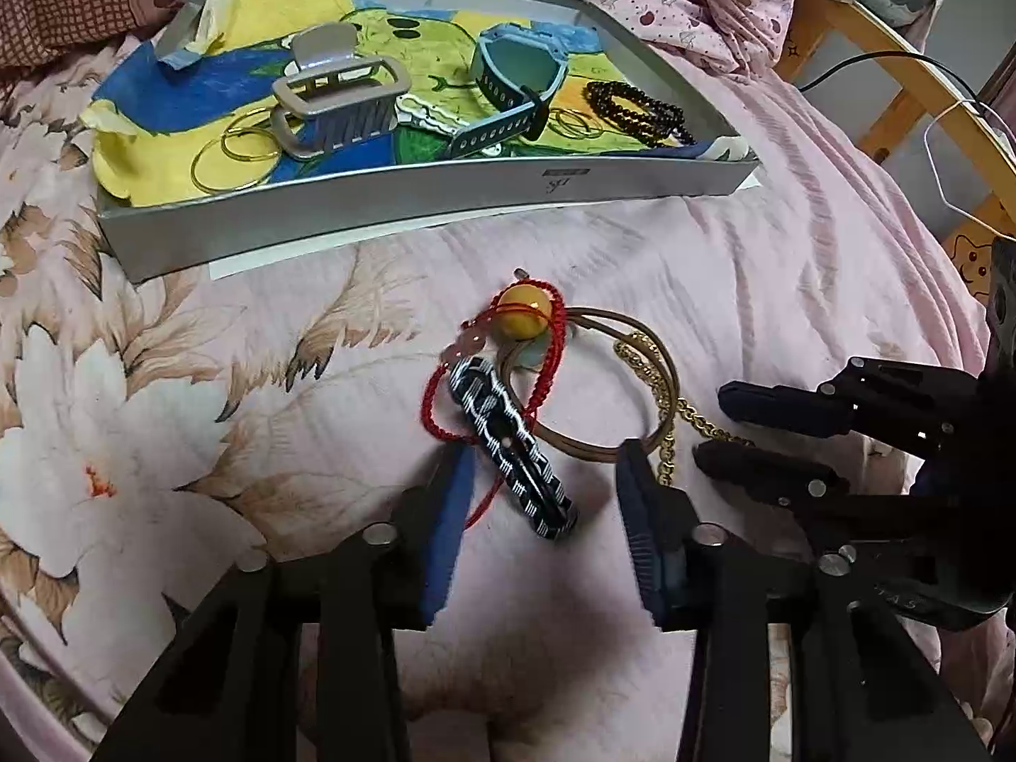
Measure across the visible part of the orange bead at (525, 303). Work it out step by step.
Real span ≈ 1.8 cm
Endpoints: (516, 340), (530, 284)
Apparent span = √((530 - 516)² + (340 - 284)²) = 58 px
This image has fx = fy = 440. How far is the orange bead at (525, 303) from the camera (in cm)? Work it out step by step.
Distance from the camera = focal length · real span / apparent span = 440 · 1.8 / 58 = 13.7 cm
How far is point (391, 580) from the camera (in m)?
0.07
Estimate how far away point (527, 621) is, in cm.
10.0
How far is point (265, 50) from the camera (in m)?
0.19
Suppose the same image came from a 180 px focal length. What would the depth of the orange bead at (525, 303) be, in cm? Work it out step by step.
Distance from the camera = focal length · real span / apparent span = 180 · 1.8 / 58 = 5.6 cm
